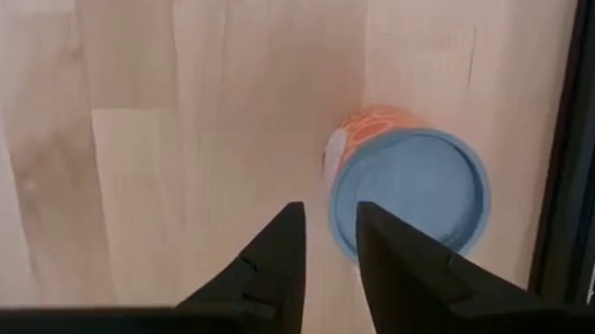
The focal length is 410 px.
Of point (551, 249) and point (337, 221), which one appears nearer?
point (337, 221)

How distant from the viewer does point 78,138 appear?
0.688 feet

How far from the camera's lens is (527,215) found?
0.715ft

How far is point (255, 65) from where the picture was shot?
7.87 inches

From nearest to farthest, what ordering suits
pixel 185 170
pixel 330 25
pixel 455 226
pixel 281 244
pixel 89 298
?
pixel 281 244
pixel 455 226
pixel 330 25
pixel 185 170
pixel 89 298

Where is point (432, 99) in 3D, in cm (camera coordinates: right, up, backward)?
(6.7, 3.4, -20.3)

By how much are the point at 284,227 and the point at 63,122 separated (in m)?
0.17

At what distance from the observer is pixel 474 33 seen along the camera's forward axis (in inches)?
7.62

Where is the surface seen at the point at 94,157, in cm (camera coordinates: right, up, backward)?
(-10.8, 0.5, -21.3)

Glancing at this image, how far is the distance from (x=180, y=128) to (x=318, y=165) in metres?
0.07

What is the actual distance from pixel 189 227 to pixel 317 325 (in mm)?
94

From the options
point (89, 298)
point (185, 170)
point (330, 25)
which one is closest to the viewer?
point (330, 25)

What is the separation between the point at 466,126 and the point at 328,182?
78 mm

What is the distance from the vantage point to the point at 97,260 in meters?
0.23

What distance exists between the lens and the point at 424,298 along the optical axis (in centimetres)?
6.6

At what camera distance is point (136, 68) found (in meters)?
0.20

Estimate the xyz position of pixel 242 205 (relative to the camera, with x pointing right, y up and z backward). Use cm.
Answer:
(-3.0, -2.1, -21.9)

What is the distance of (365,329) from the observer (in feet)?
0.78

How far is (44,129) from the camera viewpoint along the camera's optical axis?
0.684 ft

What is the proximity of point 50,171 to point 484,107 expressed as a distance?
230 mm

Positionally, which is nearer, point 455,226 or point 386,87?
point 455,226

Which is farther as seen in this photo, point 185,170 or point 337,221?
point 185,170

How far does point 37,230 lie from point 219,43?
0.15 metres
